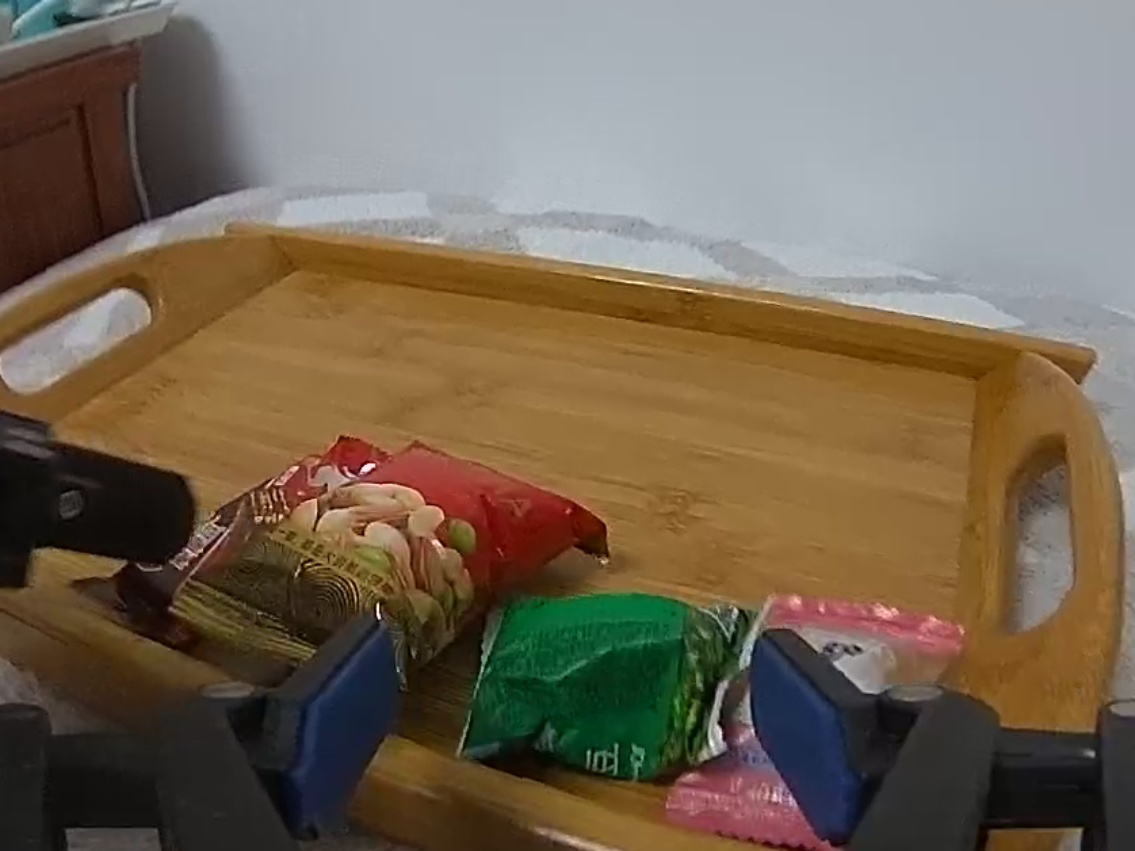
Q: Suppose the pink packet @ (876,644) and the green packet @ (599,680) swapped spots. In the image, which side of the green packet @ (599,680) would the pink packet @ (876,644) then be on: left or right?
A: Left.
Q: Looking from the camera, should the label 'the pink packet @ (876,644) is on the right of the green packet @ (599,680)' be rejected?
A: No.
